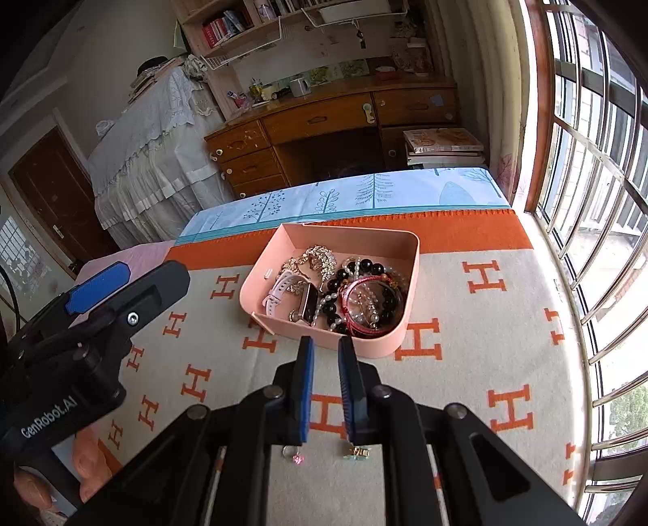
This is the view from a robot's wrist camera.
Question: camera to the spot at pixel <314, 252> distance pls
Tell me briefly.
Answer: Approximately 31cm.

Question: So which is further, the spot at pixel <501, 337> or the spot at pixel <275, 174>? Tell me briefly.
Answer: My answer is the spot at pixel <275, 174>.

Question: Which lies at the greater depth: the spot at pixel <484, 196> or the spot at pixel <333, 196>? Tell me briefly.
Answer: the spot at pixel <333, 196>

Question: I'd like the distance from the camera to the spot at pixel <477, 278>. Tell me briefly.
Answer: Its depth is about 24cm.

